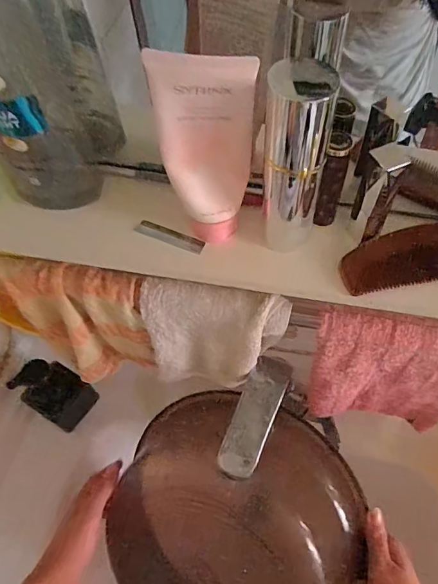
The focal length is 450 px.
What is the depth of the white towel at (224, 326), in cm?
45.8
